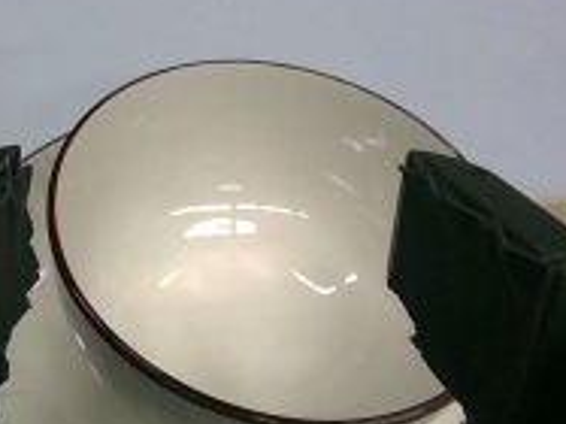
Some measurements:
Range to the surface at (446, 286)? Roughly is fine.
94 millimetres
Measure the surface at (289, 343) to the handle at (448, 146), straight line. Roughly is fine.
I don't see any handle in this image.
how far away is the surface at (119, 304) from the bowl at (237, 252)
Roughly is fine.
44 millimetres
